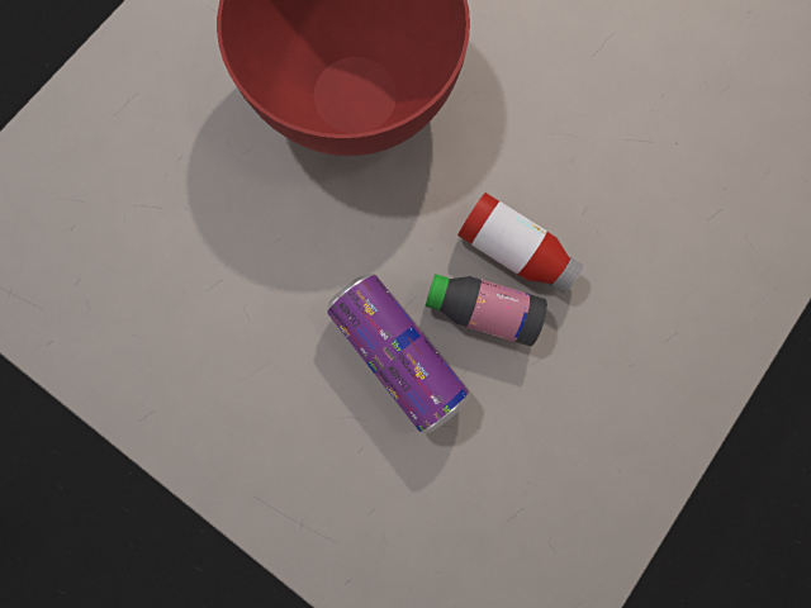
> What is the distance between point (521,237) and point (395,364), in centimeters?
~14.9 cm
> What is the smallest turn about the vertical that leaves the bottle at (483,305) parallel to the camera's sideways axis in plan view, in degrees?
~17°
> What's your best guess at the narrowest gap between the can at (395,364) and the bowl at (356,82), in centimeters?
~9.7 cm
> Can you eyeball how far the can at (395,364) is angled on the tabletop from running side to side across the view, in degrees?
~51°
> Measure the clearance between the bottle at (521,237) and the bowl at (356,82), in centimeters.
~7.5 cm
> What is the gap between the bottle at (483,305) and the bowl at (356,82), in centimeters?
~11.1 cm
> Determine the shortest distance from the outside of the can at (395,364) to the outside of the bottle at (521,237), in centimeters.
~8.0 cm
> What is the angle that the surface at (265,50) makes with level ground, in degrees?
~57°
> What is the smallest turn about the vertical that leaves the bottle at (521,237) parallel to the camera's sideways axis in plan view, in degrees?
~34°
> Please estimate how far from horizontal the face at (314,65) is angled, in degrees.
~39°
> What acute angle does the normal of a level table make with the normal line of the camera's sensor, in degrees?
~9°
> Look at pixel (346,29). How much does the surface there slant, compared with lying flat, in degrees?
~44°
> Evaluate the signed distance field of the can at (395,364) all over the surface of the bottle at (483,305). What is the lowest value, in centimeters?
~1.7 cm
